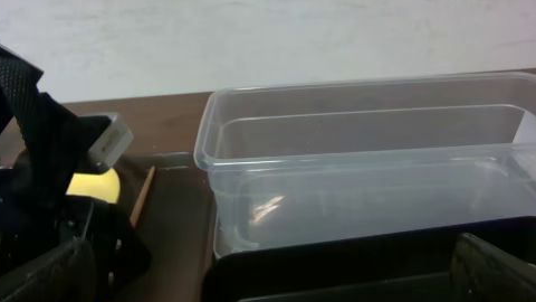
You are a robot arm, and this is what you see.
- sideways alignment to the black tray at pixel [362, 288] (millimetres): 71 to the right
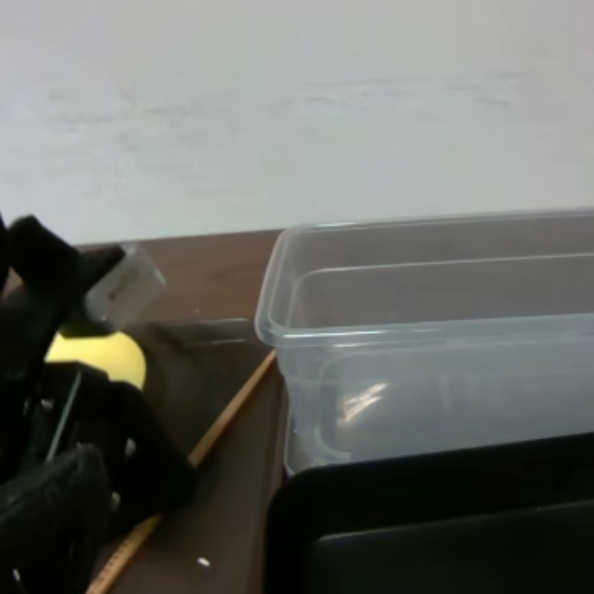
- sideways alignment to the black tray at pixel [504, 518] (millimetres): 71 to the right
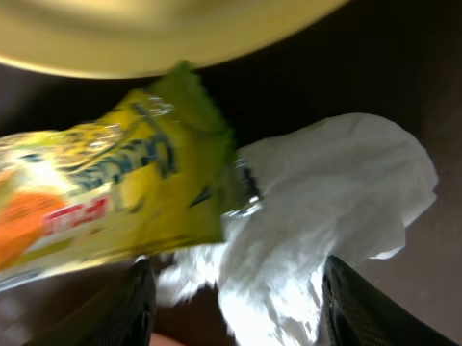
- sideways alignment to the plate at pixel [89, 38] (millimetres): 39 to the left
